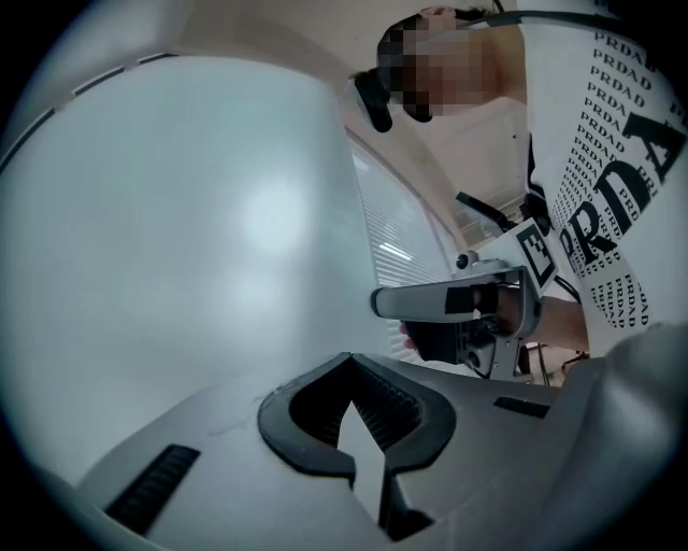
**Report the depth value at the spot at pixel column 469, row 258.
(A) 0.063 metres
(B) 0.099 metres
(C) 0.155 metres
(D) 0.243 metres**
(C) 0.155 metres

